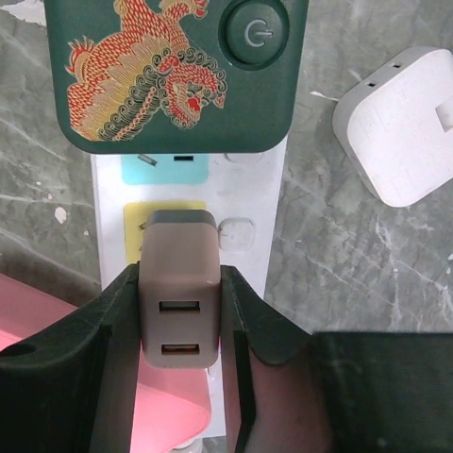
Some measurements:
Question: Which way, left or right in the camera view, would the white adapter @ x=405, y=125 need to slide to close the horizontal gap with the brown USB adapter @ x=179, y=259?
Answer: left

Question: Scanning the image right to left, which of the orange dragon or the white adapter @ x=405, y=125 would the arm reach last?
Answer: the orange dragon

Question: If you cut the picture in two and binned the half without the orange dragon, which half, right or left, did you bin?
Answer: right

